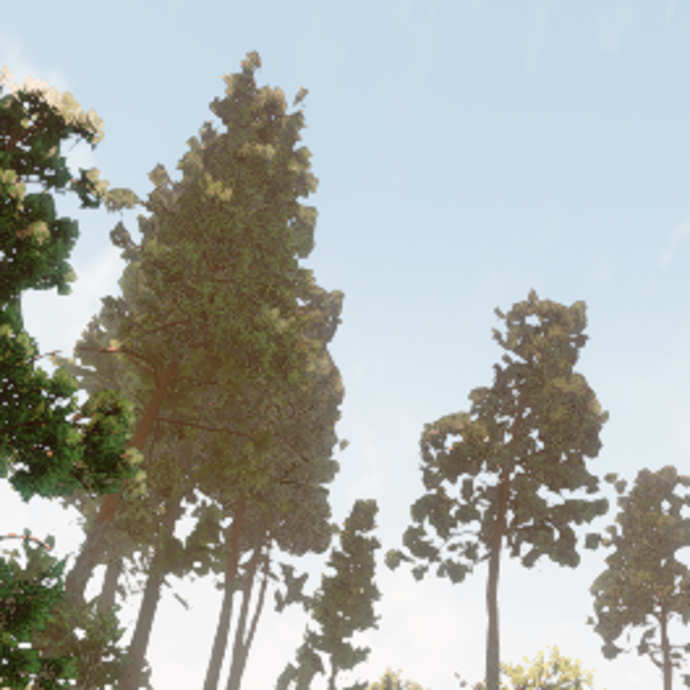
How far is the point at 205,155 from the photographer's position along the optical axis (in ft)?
191

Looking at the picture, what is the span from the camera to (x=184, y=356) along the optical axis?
205 feet

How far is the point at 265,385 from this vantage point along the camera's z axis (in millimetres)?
63543

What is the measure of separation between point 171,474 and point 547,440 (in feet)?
87.1

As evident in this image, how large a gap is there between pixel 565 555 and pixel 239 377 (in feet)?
80.8

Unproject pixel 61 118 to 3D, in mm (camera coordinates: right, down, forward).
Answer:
(-7387, -5727, 21410)

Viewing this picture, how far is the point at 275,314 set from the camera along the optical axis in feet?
168

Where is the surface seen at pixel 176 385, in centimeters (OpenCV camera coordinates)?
(-1239, 310, 5927)

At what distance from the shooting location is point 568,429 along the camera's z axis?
186ft

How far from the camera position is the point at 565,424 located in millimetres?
57038

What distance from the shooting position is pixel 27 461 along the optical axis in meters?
16.6

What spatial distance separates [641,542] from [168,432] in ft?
128

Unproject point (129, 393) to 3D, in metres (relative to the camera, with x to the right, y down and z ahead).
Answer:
(-17.08, 3.93, 63.64)

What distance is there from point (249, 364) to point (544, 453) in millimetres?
21793

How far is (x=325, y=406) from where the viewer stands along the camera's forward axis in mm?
68173

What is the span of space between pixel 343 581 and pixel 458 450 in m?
11.6

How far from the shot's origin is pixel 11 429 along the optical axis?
16.7 m

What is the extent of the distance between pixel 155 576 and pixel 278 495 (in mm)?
15301
